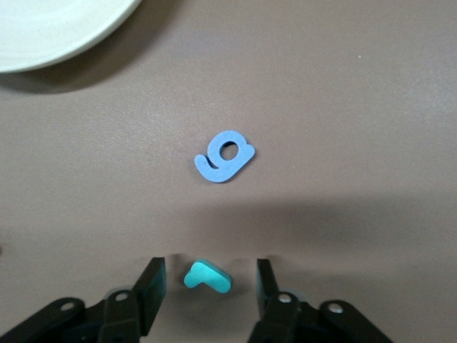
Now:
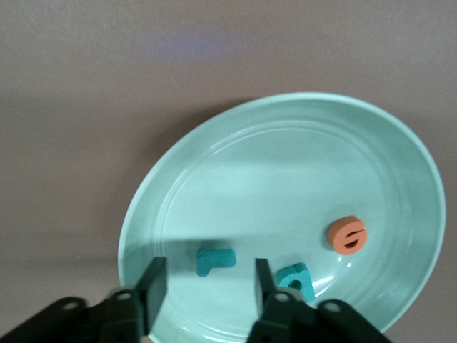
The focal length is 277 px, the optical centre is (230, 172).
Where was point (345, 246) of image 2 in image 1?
out of view
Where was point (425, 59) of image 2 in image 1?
out of view
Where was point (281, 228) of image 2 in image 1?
out of view
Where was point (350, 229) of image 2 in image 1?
out of view
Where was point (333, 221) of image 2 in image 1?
out of view
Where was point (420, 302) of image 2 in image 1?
out of view
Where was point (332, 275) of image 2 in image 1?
out of view
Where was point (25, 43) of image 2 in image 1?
out of view
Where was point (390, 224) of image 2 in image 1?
out of view
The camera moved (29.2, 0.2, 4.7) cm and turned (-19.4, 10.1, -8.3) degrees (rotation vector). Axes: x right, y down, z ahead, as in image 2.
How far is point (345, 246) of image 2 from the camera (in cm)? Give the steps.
Same point in image 1: out of view, so can't triangulate
Depth ≈ 18.7 cm
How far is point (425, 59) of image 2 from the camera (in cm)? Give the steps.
Same point in image 1: out of view, so can't triangulate
Depth ≈ 16.1 cm
